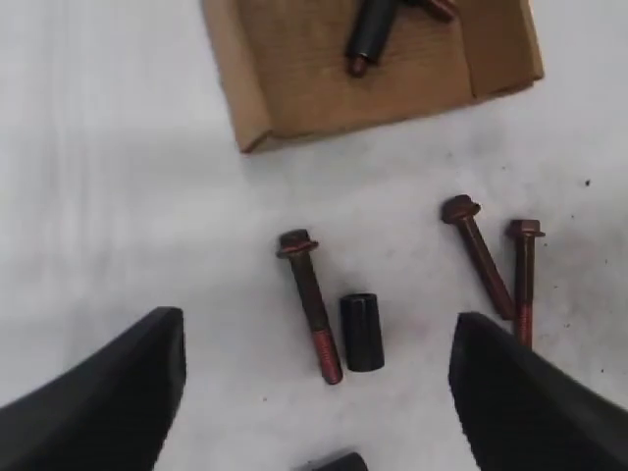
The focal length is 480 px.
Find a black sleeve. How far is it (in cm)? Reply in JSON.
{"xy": [361, 331], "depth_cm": 22.0}
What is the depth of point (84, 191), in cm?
19.9
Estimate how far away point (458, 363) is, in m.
0.115
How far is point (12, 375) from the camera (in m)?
0.185
